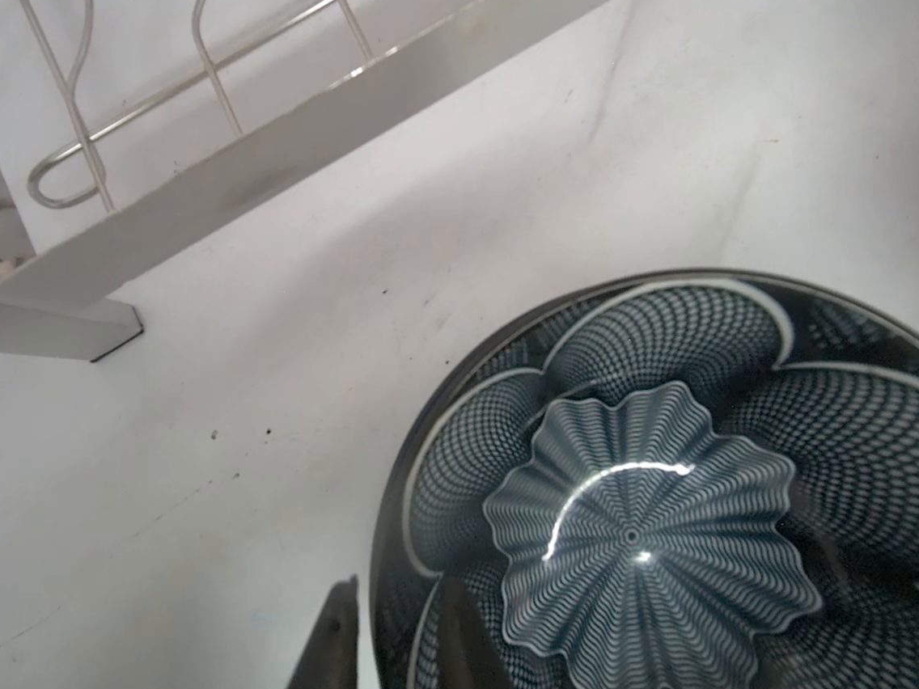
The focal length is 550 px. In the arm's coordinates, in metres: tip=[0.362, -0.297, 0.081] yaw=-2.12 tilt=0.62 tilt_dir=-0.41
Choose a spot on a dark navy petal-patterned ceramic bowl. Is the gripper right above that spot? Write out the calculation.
Dark navy petal-patterned ceramic bowl: at (722, 549)
Where the gripper would land: (396, 617)
Offset right in the picture ≈ 0.073 m
Offset up in the picture ≈ 0.001 m
Picture right, in the arm's axes = (cos(yaw), sin(yaw)) = (cos(-2.12), sin(-2.12)) = (-0.522, -0.853)
Picture up, in the arm's axes = (-sin(yaw), cos(yaw)) = (0.853, -0.522)
Move = offset right × picture right + offset up × picture up = 0.073 × (-0.522, -0.853) + 0.001 × (0.853, -0.522) = (-0.037, -0.063) m
Goal = tip + move = (0.362, -0.297) + (-0.037, -0.063) = (0.325, -0.360) m
Distance to move = √((-0.037)² + (-0.063)²) = 0.073 m
Lined up (within 0.02 m)? 0.073 ≥ 0.02, so no
